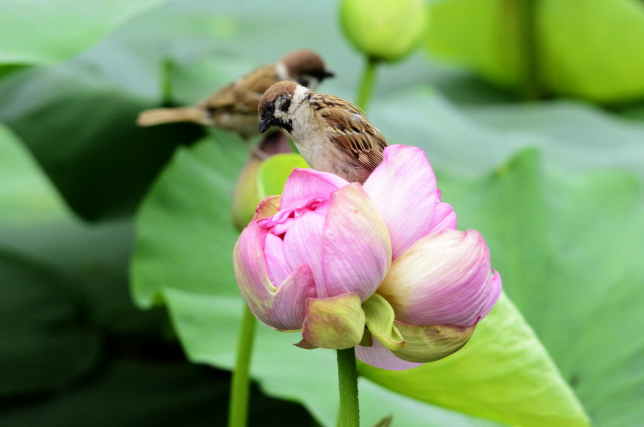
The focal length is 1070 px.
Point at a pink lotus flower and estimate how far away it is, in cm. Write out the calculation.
Pixel: (356, 271)
Endpoints: (240, 238), (499, 290)
Span in the image = √((499 − 240)² + (290 − 238)²) = 264 px
Real span ≈ 16.7 cm
Depth = focal length × real span / span in the image = 1070 × 16.7 / 264 = 67.7 cm
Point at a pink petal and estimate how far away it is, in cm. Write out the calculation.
Pixel: (442, 281)
Endpoints: (385, 297), (489, 265)
Span in the image = √((489 − 385)² + (297 − 265)²) = 109 px
Real span ≈ 6.9 cm
Depth = focal length × real span / span in the image = 1070 × 6.9 / 109 = 67.7 cm
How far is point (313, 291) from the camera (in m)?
0.675
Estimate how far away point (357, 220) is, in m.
0.664
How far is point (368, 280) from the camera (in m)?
0.670
